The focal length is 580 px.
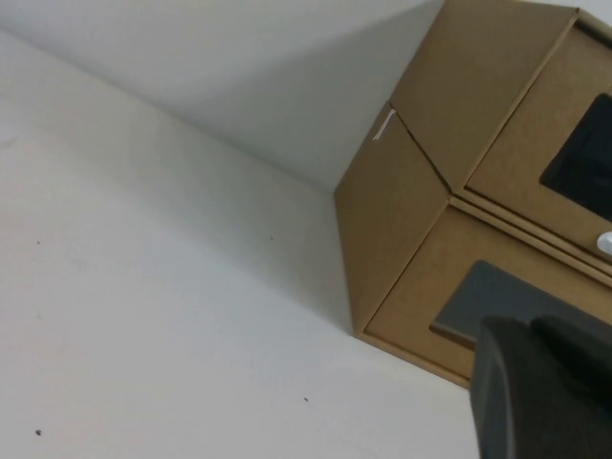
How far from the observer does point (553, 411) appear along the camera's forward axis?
0.081m

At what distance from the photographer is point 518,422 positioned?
79 mm

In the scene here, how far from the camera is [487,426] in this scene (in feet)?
0.353

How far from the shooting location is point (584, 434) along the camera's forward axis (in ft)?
0.249

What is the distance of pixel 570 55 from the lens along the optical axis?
0.322m

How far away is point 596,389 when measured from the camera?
8.7cm

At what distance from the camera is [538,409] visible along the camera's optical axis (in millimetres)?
82

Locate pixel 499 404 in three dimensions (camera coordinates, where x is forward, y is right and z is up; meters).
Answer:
(0.099, 0.034, -0.028)

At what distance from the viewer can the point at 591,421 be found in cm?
7.9

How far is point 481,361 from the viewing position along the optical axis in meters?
0.115
